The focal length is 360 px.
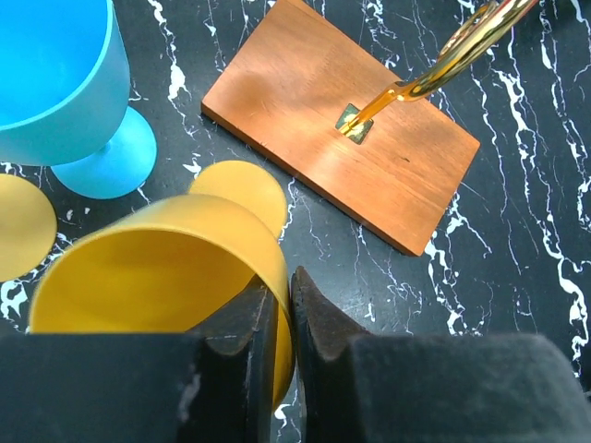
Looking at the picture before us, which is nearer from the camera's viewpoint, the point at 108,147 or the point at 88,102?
the point at 88,102

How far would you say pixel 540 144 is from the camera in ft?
1.176

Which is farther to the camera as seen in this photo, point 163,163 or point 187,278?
point 163,163

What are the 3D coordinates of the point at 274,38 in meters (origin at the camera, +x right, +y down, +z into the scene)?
(-0.011, -0.144, 0.278)

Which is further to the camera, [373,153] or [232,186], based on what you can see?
[373,153]

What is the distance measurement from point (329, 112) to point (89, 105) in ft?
0.647

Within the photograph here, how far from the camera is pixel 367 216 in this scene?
28.8 centimetres

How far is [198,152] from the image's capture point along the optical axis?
27.9 cm

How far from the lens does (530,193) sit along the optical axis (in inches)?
13.82

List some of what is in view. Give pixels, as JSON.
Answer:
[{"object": "blue wine glass", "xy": [54, 83]}, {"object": "yellow wine glass", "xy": [158, 268]}]

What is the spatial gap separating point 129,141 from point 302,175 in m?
0.130

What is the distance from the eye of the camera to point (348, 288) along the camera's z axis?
300 millimetres

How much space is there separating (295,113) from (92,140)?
0.165 m

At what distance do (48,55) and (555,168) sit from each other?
43.0cm

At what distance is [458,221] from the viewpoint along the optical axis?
1.081ft

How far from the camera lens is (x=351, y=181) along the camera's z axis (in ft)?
0.940

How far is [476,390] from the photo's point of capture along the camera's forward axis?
0.030 m

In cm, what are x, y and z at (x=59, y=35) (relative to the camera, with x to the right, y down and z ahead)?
(-10.5, -8.7, 16.4)
